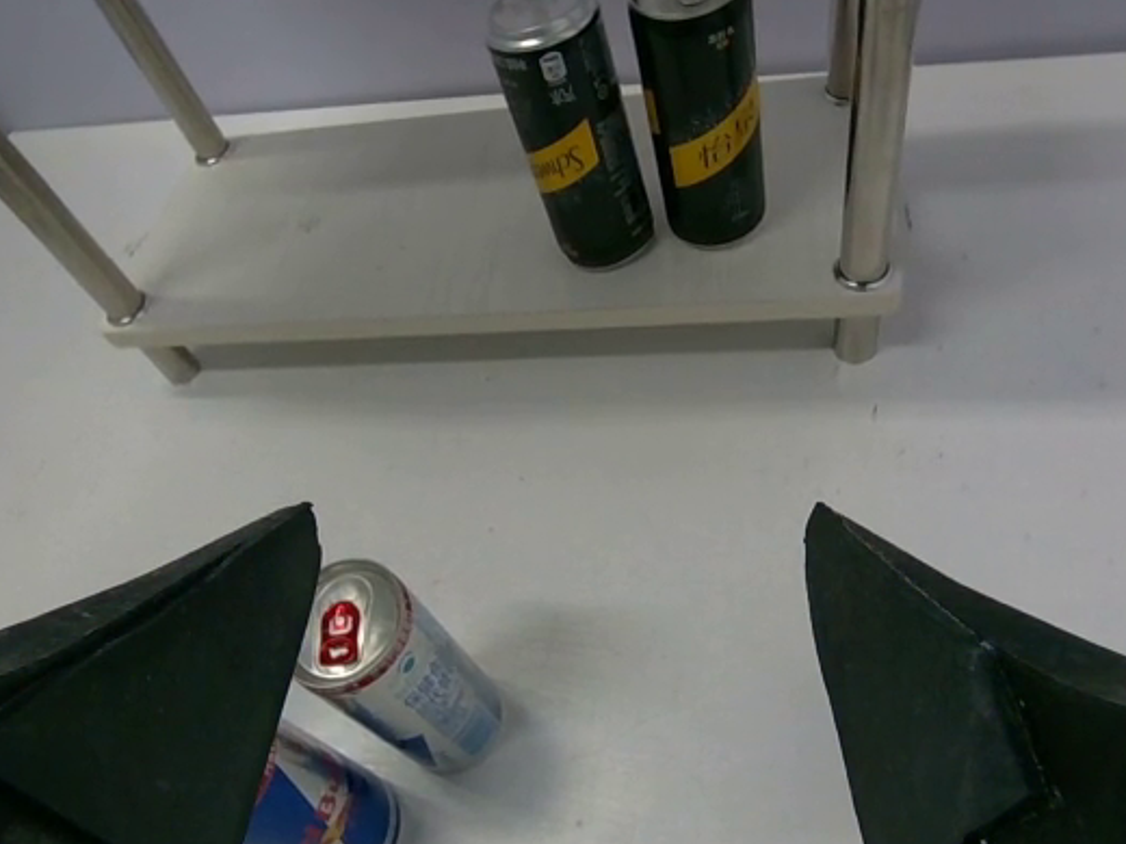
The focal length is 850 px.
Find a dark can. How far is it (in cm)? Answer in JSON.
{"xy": [548, 40], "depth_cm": 37.8}
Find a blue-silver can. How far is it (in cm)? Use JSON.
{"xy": [325, 821], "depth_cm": 33.3}
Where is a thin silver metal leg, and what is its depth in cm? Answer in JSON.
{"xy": [148, 57], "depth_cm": 57.1}
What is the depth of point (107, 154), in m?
0.80
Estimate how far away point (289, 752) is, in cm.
30.9
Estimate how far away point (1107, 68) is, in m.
0.60
